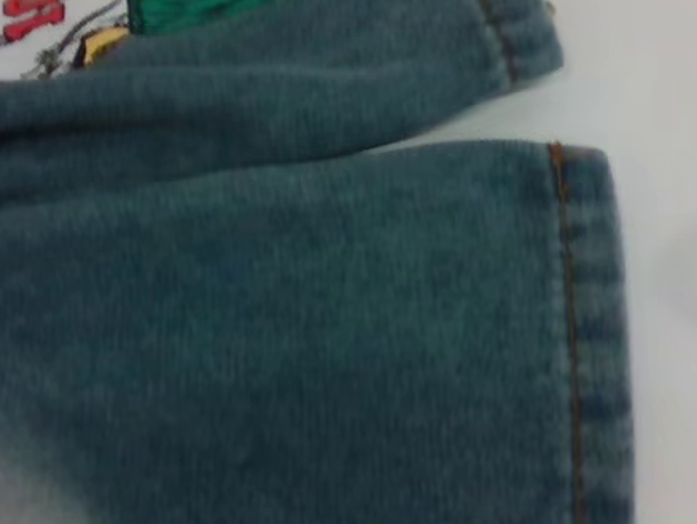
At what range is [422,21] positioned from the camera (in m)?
0.293

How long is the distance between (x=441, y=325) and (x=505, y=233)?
3.2 cm

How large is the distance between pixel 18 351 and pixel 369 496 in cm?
11.1

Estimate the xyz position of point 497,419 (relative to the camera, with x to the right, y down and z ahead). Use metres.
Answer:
(0.038, 0.041, 0.249)

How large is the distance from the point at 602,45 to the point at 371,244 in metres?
0.091

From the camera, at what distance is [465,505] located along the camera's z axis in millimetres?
242

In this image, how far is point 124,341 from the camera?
0.902 ft

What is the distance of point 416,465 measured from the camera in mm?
247

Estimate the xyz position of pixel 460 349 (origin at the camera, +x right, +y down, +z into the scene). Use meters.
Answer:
(0.030, 0.023, 0.256)

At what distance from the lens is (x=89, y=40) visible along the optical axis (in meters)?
0.309

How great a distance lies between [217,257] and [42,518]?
0.278 feet

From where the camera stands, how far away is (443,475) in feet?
0.805

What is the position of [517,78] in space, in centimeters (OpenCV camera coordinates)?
(4.9, -5.3, 28.1)

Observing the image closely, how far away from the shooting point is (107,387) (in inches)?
10.68

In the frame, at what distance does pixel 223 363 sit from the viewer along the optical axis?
0.875ft

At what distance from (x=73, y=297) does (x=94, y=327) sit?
0.011 m

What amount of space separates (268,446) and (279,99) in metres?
0.102

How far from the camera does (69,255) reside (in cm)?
28.1
